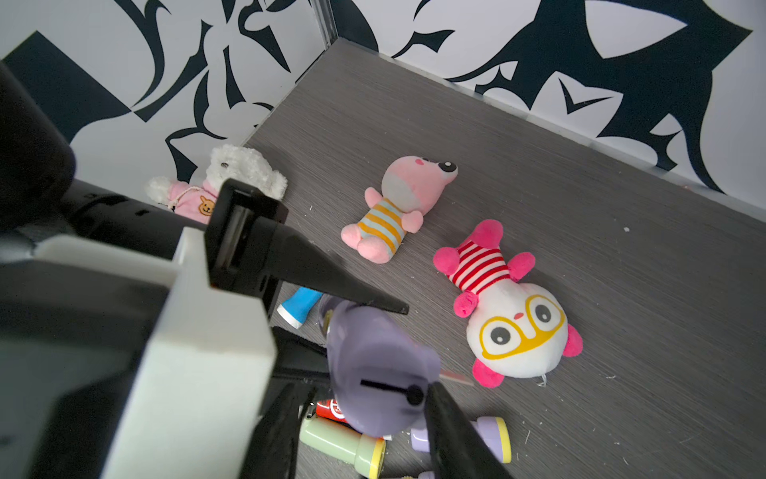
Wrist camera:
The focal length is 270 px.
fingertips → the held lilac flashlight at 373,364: 1.0 centimetres.
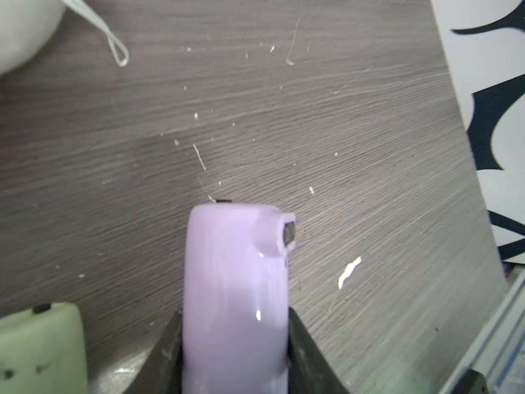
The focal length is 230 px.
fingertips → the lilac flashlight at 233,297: 3.5 centimetres.
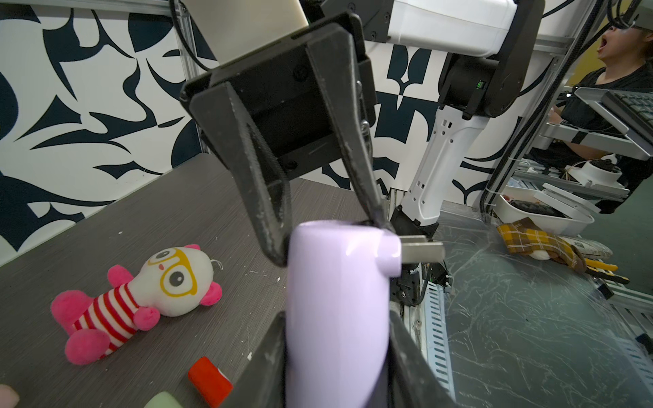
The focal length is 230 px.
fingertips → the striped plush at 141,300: 39.8 centimetres.
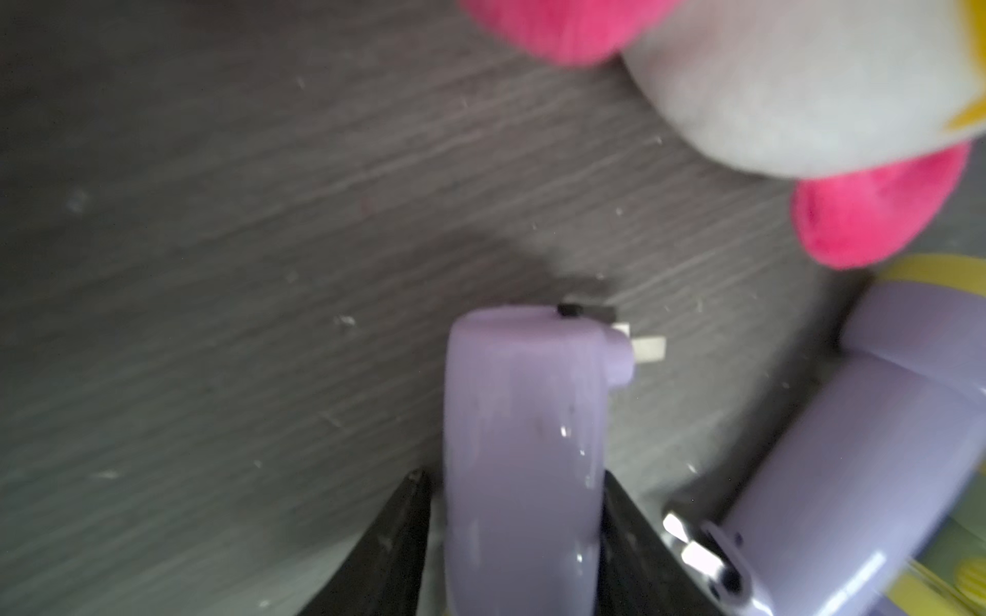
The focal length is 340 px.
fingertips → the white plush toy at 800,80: 10.0 centimetres.
